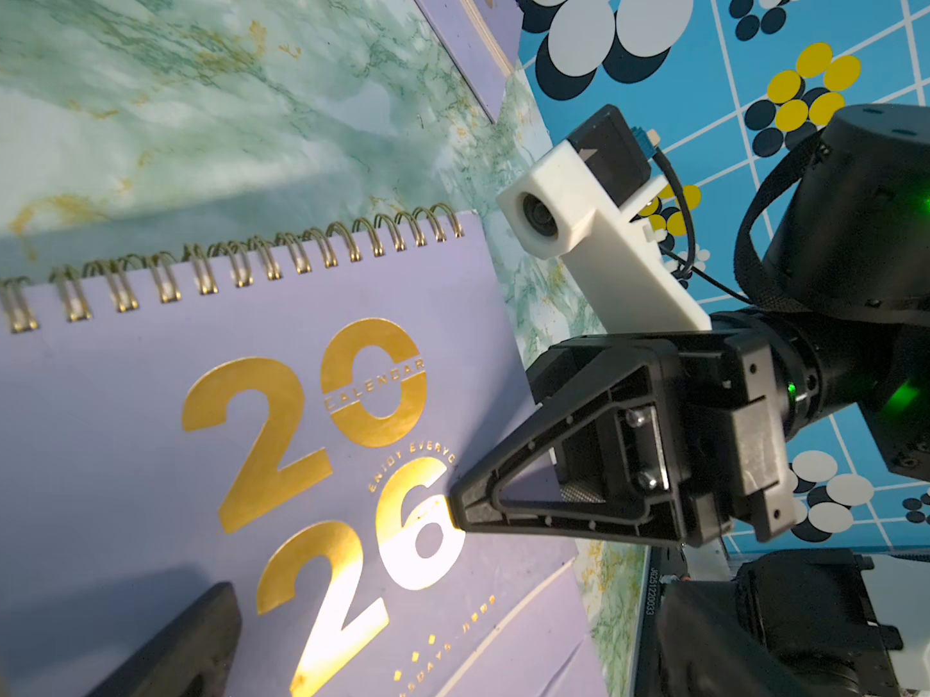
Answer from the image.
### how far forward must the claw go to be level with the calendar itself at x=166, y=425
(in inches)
0.9 in

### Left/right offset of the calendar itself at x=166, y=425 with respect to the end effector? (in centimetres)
left 6.6 cm

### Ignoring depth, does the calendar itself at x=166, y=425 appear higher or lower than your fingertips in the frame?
higher

